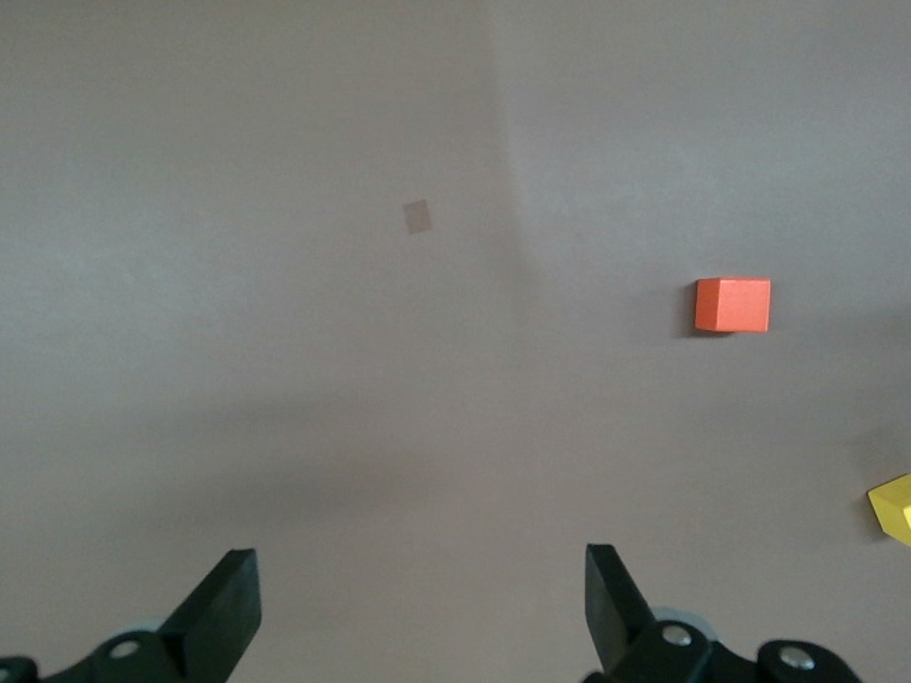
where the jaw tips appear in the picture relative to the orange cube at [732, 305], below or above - below
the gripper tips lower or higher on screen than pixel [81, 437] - lower
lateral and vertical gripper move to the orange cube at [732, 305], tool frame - right 26.2 centimeters / up 7.1 centimeters
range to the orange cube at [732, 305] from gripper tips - 44.4 centimeters
